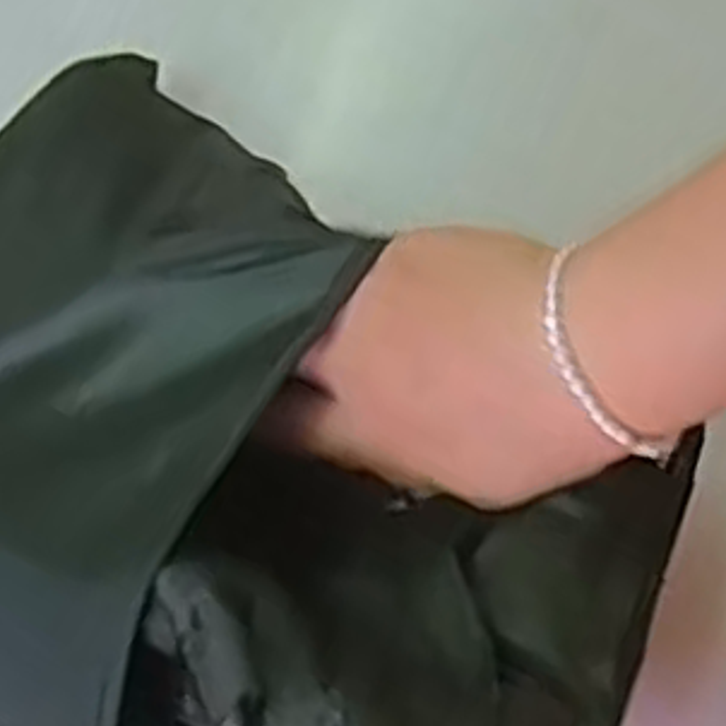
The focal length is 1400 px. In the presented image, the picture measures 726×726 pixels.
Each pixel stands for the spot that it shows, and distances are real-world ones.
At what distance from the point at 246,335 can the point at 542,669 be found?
0.413 feet

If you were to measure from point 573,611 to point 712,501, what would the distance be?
0.132m

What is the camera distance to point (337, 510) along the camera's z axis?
0.464m

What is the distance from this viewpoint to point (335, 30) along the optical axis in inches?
24.91

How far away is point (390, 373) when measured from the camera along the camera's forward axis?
39.6 centimetres

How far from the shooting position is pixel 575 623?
0.405 m

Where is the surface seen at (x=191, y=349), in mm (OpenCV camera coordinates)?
(-49, -4, 407)

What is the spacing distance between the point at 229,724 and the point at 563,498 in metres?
0.113

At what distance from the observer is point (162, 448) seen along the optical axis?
0.399 meters

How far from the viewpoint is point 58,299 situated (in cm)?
42.7

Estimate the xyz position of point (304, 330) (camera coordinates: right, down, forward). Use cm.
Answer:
(-1.7, -1.0, 40.6)

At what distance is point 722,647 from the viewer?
0.503 m

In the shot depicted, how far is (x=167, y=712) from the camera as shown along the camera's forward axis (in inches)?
15.68

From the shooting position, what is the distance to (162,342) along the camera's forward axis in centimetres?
41.0

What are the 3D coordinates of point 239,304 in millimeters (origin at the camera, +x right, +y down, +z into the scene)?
(-36, -17, 408)
